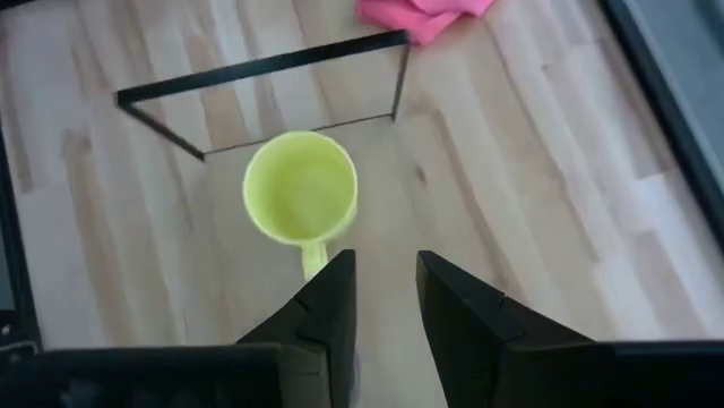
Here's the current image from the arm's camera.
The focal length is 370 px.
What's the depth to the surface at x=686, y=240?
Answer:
About 40.2 centimetres.
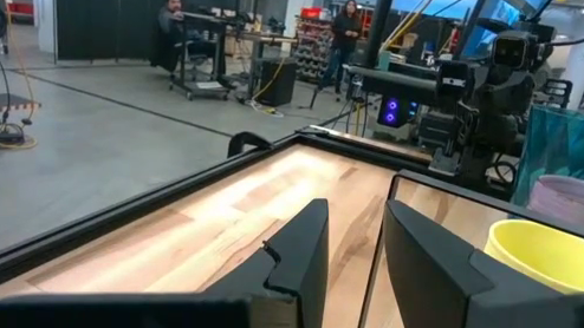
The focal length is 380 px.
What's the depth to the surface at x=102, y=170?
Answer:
About 236.9 centimetres.
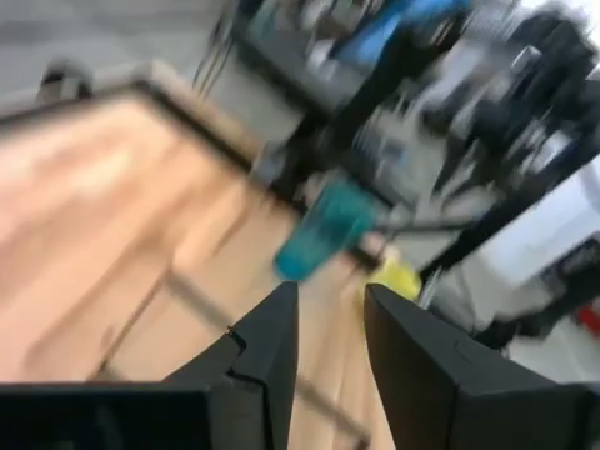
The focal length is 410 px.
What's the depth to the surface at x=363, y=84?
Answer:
About 71.6 centimetres.
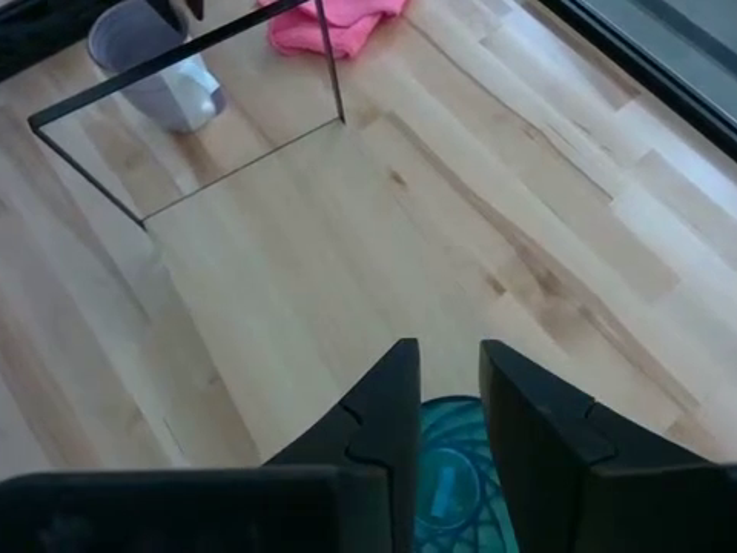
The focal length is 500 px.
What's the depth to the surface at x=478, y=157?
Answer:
About 49.8 centimetres.
